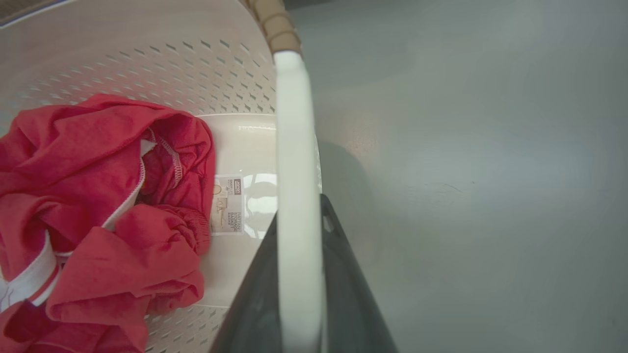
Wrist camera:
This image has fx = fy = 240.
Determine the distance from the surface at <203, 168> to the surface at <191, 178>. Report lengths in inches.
Approximately 0.6 inches.
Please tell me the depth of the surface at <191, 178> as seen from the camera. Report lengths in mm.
Approximately 240 millimetres.
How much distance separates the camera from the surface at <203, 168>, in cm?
Approximately 24.6 centimetres.
